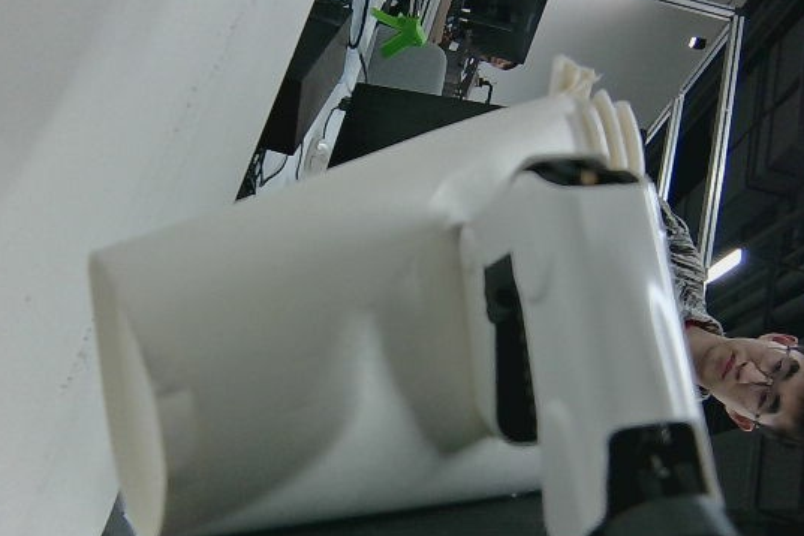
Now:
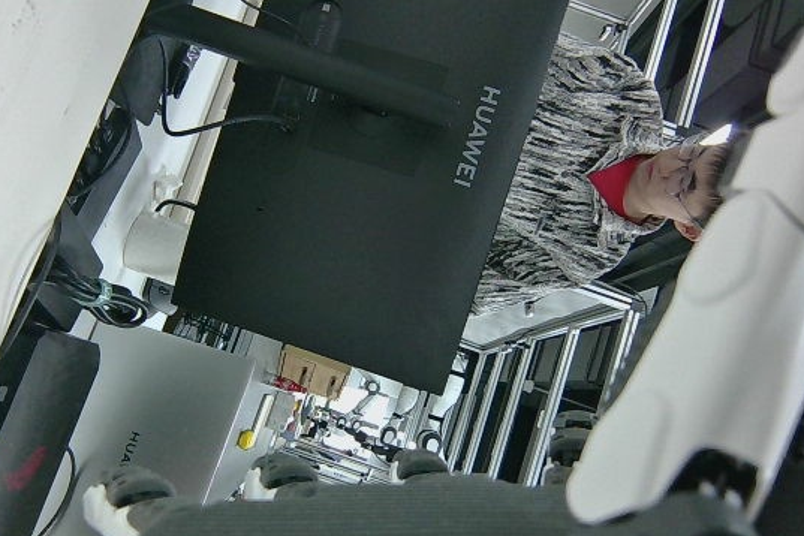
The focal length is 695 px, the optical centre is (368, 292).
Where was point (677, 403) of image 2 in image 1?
moved
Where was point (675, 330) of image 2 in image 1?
moved
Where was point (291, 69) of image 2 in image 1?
hidden
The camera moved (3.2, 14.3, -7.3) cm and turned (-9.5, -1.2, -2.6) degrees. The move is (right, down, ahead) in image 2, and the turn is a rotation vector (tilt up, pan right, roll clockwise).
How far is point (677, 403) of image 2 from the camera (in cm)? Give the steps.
Match in image 1: it moved, so can't triangulate
Depth by eye ~ 11.3 cm
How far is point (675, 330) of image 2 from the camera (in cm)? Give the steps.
Match in image 1: it moved, so can't triangulate
Depth by eye ~ 12.2 cm
